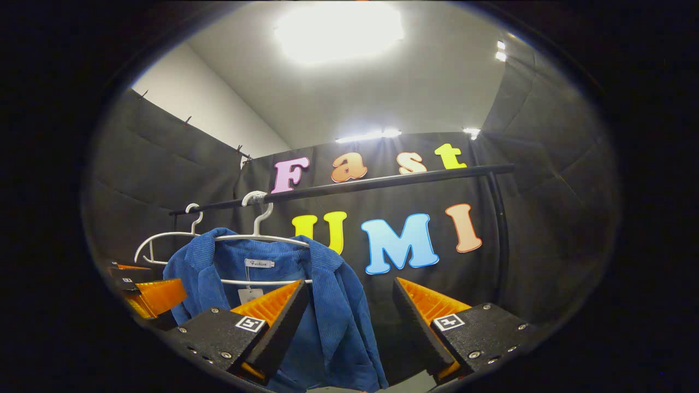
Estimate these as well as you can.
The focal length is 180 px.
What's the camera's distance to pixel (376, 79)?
approx. 1693 mm
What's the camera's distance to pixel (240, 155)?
approx. 1307 mm
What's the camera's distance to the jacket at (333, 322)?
approx. 237 mm
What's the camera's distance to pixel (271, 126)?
approx. 2391 mm
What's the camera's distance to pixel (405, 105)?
approx. 2147 mm
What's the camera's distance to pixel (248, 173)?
approx. 1249 mm
